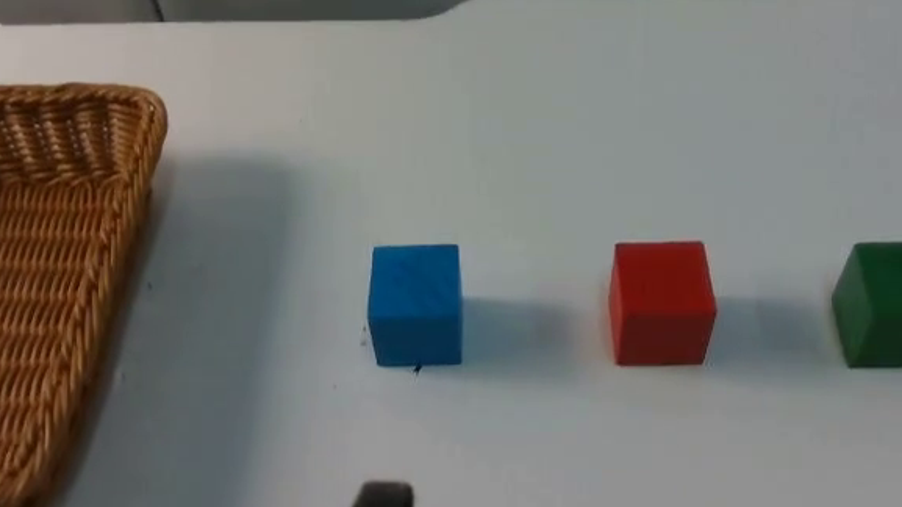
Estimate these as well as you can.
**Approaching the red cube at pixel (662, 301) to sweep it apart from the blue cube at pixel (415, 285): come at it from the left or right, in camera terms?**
Left.

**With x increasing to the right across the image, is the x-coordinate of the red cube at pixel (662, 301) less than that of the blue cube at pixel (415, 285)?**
No.

